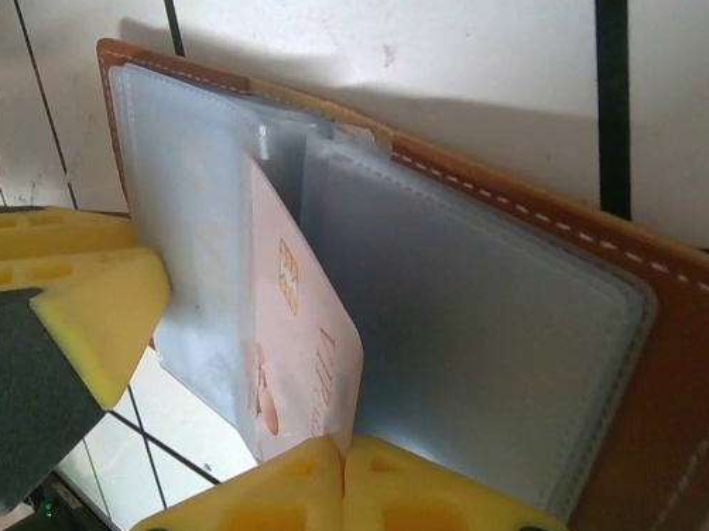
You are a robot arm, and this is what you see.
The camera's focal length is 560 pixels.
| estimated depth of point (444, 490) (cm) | 7.2 |
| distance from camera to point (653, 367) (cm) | 7.2 |
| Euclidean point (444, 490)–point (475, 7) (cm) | 6.7 |
